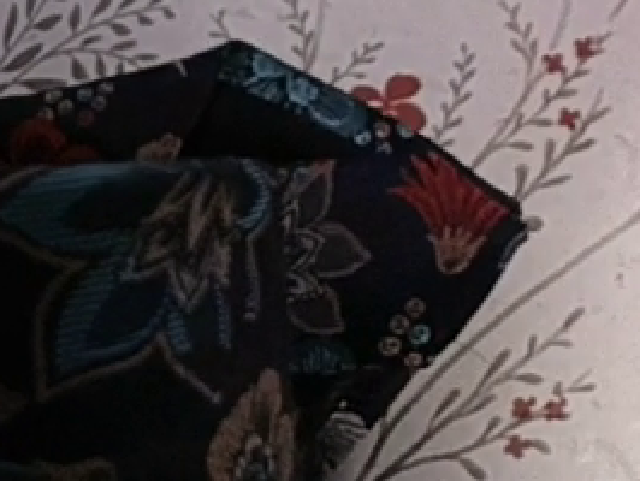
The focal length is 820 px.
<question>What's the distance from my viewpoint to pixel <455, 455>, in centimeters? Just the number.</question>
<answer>13.3</answer>
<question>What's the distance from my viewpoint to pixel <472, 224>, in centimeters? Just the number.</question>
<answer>12.5</answer>
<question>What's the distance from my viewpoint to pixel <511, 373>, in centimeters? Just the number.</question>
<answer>13.4</answer>
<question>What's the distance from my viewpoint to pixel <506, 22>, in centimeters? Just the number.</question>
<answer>14.1</answer>
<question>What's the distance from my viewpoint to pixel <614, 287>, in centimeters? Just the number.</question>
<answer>13.4</answer>
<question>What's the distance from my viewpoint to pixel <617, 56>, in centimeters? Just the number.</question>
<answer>13.8</answer>
